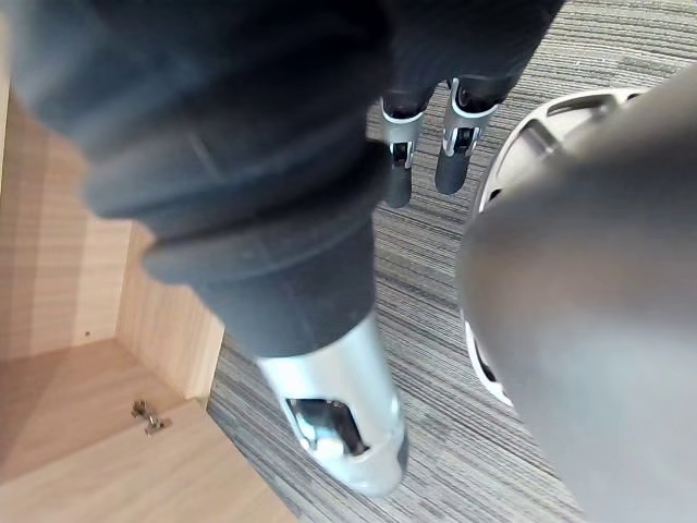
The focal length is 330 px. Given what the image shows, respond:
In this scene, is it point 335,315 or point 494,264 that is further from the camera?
point 494,264

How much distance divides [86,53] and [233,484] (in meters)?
0.873

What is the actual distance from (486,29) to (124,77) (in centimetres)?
6.0

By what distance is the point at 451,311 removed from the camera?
586 mm

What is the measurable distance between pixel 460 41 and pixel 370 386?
2.62 inches

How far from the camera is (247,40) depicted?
3.7 cm

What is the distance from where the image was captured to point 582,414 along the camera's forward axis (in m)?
0.062

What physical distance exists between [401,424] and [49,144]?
0.953 meters

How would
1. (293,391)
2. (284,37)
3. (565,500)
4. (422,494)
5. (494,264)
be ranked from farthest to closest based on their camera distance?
(422,494)
(565,500)
(494,264)
(293,391)
(284,37)

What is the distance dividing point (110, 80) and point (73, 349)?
1.080m

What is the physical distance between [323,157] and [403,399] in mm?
666

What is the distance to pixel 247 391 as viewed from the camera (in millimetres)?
850

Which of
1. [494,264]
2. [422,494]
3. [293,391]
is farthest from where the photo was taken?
[422,494]

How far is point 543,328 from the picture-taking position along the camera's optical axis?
0.068 m

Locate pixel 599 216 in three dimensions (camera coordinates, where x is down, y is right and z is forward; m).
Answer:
(-0.014, 0.064, 0.081)

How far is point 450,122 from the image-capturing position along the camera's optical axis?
0.477 feet

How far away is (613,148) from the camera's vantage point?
0.085m

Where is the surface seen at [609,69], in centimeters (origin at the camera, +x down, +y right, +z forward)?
(-28.5, 37.5, 45.0)

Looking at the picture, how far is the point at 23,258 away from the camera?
0.740 m

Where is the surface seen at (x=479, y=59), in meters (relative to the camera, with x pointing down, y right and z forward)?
(-0.044, 0.029, 0.067)

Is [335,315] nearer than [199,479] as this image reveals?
Yes

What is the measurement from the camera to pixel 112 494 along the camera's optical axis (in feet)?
1.995

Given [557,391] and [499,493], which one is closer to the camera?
[557,391]
